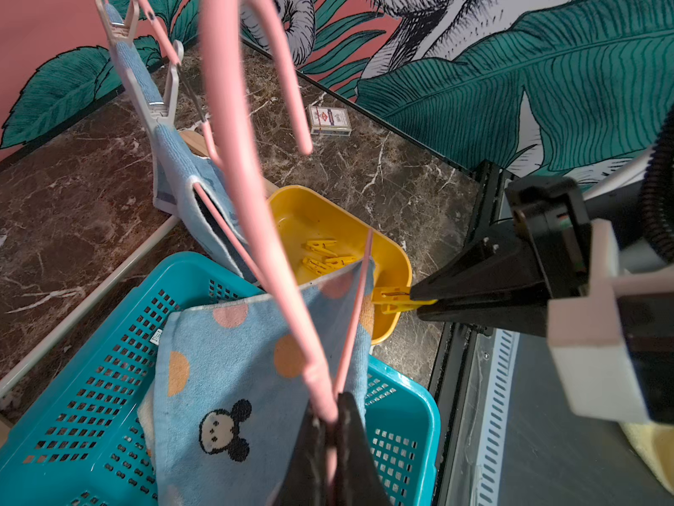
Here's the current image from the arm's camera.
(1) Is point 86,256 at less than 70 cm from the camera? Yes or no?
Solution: yes
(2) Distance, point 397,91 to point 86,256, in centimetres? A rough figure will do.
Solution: 68 cm or so.
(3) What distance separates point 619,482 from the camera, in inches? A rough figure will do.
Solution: 18 in, roughly.
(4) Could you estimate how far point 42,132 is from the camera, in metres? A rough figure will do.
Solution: Depth: 0.45 m.
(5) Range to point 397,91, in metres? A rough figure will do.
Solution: Approximately 0.67 m.
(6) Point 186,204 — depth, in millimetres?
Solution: Point 186,204 sits about 208 mm away.
